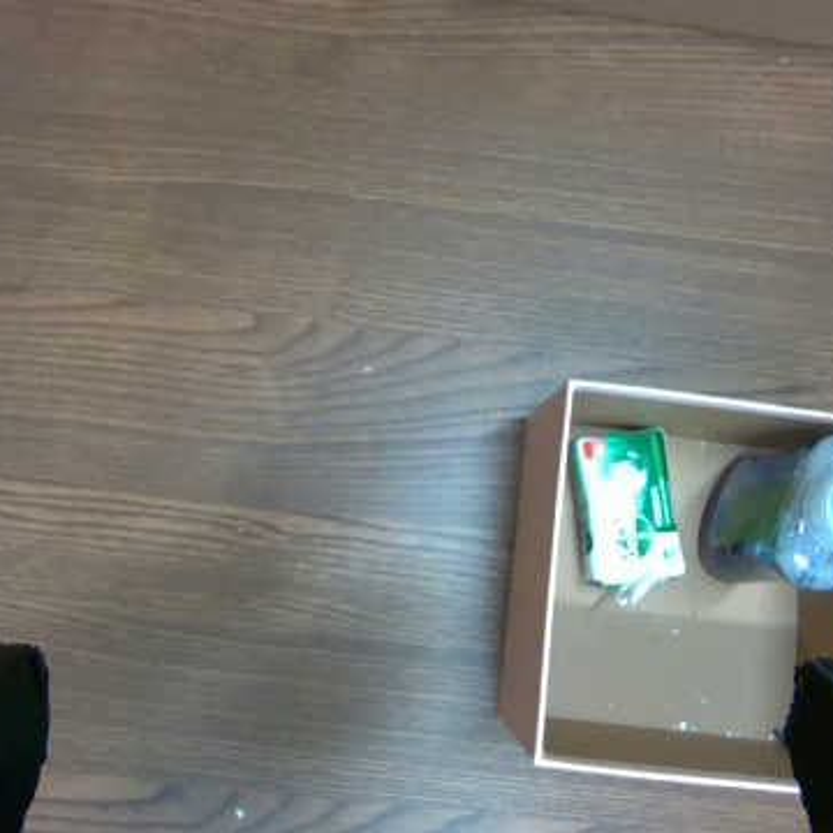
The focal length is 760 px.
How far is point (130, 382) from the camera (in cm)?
46.5
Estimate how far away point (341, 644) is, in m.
0.447
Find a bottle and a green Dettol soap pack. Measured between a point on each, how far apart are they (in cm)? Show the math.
Bottle: at (806, 507), depth ≈ 37.1 cm
Green Dettol soap pack: at (621, 473), depth ≈ 44.6 cm
Difference in the image plane ≈ 7.4 cm
Depth difference = 44.6 − 37.1 = 7.5 cm
Distance = √(difference in the image plane² + depth difference²) = √(7.4² + 7.5²) = 10.5 cm
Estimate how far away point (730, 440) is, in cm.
47.7
